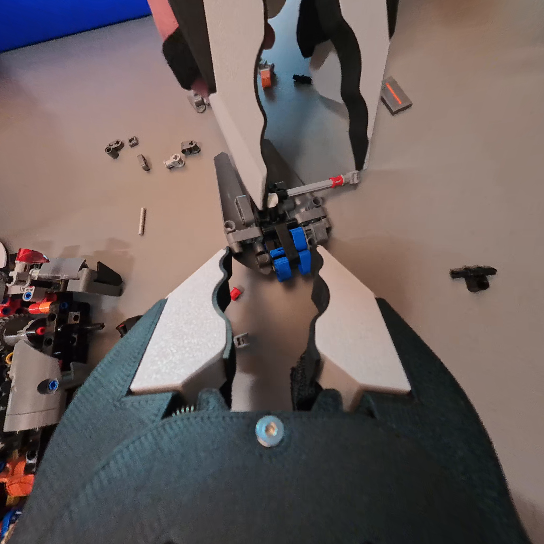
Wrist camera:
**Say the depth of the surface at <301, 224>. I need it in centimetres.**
15.6 centimeters.

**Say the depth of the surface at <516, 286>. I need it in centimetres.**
14.1 centimeters.

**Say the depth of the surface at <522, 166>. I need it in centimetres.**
15.7 centimeters.

